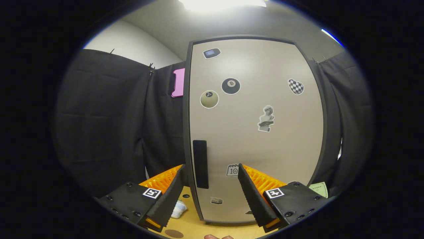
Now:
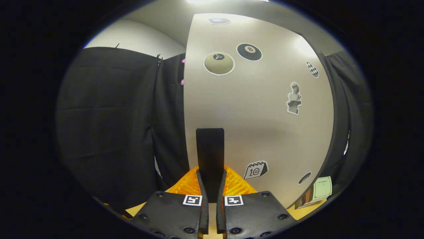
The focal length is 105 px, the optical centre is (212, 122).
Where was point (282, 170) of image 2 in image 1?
hidden
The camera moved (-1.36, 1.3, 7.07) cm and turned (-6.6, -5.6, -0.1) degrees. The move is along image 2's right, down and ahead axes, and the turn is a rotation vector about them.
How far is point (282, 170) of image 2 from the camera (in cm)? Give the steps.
Same point in image 1: hidden, so can't triangulate
Depth ≈ 14.0 cm
